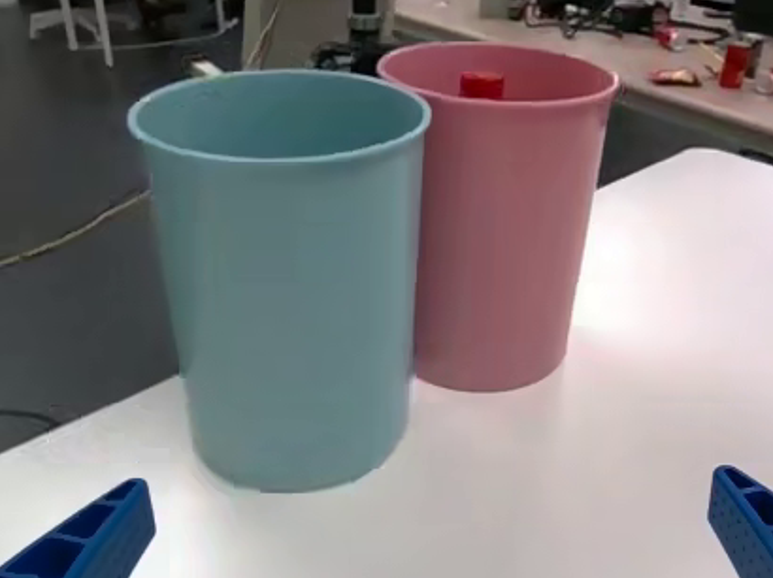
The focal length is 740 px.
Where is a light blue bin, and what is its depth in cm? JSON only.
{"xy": [279, 273], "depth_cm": 37.7}
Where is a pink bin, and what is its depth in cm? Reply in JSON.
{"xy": [504, 219], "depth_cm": 48.1}
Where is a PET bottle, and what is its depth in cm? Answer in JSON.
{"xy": [479, 81], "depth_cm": 51.8}
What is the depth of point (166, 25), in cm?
529.5
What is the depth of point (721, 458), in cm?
50.5
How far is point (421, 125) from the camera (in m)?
0.399
